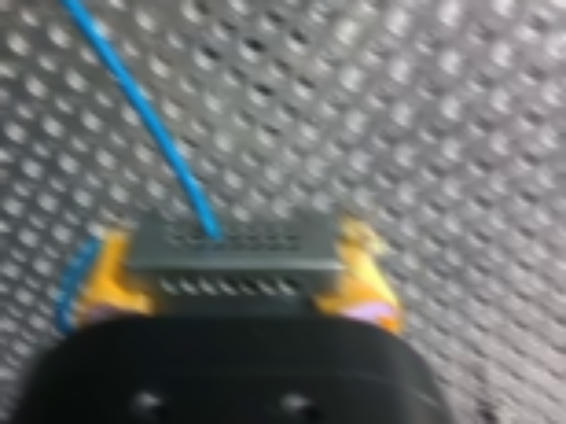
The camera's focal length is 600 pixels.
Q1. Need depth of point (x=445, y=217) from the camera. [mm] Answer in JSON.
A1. {"estimate_mm": 296}

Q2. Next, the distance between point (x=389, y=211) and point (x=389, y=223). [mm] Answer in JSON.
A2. {"estimate_mm": 7}

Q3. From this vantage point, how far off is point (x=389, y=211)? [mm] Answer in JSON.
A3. {"estimate_mm": 296}

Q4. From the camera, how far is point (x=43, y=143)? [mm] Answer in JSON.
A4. {"estimate_mm": 284}

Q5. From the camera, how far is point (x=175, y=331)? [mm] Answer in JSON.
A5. {"estimate_mm": 89}

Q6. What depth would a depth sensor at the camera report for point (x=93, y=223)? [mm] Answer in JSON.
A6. {"estimate_mm": 308}

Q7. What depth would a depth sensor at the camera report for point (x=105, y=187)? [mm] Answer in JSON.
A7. {"estimate_mm": 296}

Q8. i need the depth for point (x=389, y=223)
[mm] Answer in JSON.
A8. {"estimate_mm": 300}

